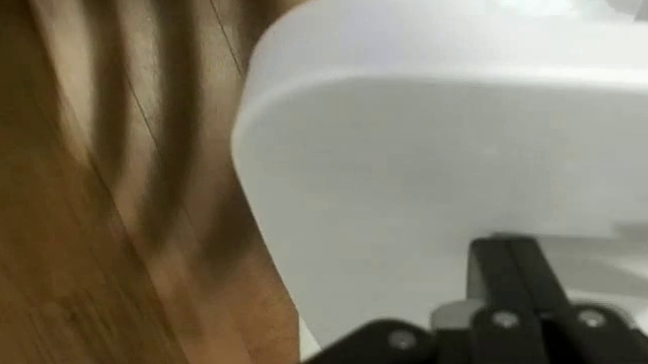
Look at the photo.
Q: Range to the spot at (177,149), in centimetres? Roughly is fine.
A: ~103 cm
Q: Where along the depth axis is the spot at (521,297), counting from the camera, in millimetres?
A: ~135 mm
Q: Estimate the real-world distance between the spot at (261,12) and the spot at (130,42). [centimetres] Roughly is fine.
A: ~19 cm
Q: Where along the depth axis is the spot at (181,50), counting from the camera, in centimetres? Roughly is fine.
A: ~99 cm
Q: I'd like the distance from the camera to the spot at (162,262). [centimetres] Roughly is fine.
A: ~107 cm
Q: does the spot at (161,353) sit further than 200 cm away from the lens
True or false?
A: False
